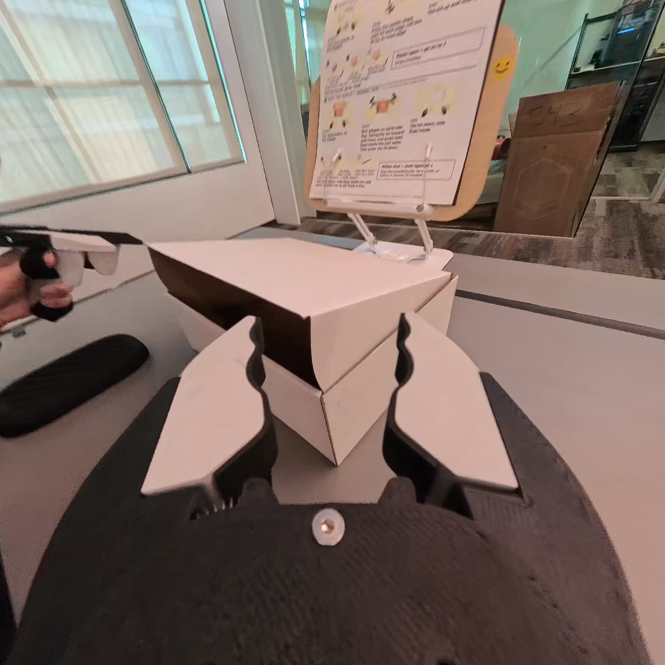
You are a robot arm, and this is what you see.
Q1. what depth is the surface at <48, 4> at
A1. around 1.86 meters

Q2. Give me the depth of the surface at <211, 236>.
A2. around 3.13 meters

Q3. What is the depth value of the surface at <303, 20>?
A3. around 3.41 meters

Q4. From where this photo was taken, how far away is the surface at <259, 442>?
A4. around 0.07 meters

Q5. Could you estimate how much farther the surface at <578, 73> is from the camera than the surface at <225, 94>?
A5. around 1.57 meters

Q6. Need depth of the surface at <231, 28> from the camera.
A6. around 2.73 meters

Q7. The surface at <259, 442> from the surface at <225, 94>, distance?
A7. around 3.96 meters

